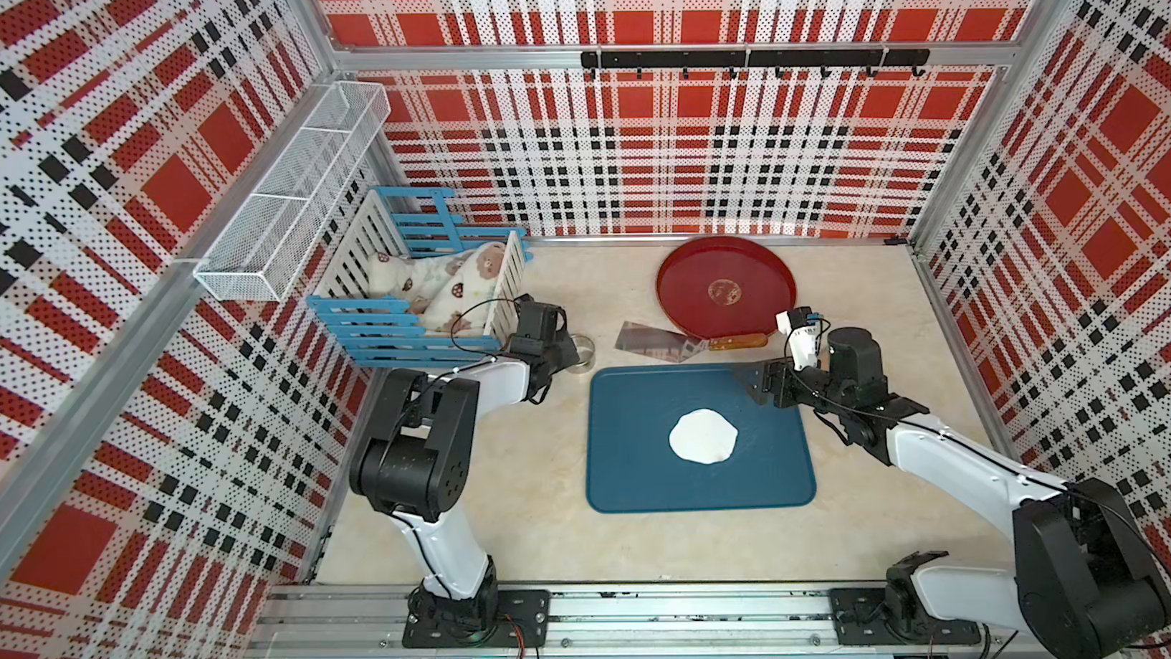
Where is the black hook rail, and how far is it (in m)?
(868, 59), 0.905 m
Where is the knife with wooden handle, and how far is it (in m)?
(678, 347), 1.053 m
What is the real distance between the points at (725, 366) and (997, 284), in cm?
54.9
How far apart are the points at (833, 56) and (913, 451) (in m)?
0.67
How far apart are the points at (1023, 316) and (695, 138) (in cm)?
69.5
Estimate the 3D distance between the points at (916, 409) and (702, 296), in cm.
54.9
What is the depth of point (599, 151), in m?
1.11
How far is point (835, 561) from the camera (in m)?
0.80
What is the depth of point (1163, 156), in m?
0.69
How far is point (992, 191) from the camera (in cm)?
102.5
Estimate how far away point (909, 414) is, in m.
0.63
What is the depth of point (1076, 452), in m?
0.83
